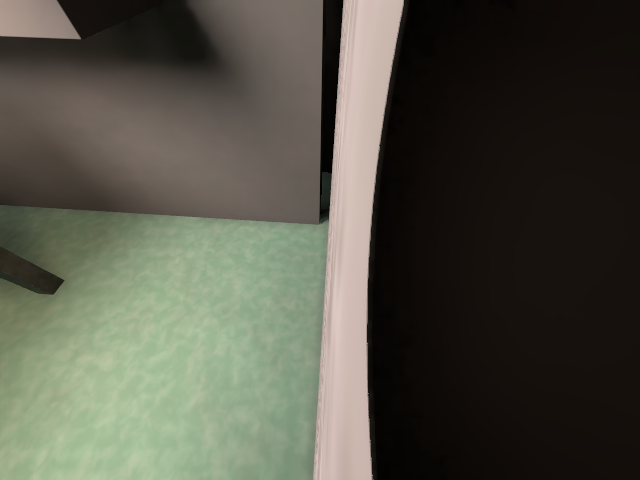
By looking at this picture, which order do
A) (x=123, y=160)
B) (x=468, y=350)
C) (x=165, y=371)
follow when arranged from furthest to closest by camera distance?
(x=123, y=160) > (x=165, y=371) > (x=468, y=350)

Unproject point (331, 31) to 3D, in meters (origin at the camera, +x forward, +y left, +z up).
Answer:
(0.959, -0.047, 0.858)

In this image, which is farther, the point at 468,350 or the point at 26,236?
the point at 26,236

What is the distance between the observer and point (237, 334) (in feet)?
3.019

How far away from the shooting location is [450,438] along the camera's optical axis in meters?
0.092

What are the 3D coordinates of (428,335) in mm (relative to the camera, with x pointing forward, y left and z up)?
(116, -54, -48)

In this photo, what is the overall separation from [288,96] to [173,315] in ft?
3.102

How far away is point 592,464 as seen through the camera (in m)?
0.045

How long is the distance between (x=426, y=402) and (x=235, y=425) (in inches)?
34.91

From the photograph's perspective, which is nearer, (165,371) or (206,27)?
(206,27)

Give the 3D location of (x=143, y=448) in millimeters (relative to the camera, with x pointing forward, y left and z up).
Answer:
(718, 544, -642)

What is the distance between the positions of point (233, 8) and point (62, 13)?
367 mm

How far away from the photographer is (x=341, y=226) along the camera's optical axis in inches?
2.41

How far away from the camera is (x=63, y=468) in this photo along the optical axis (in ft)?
2.264

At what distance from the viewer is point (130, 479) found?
0.678 m

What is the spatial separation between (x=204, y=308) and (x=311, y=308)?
449 millimetres

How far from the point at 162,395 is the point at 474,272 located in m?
1.066

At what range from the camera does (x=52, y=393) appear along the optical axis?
79.8cm

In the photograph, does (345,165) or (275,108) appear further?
(275,108)

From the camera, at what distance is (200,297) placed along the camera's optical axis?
39.69 inches

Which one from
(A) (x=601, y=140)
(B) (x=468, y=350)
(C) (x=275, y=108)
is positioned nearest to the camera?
(A) (x=601, y=140)

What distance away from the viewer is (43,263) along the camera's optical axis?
109.6cm

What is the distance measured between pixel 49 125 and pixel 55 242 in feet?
1.972
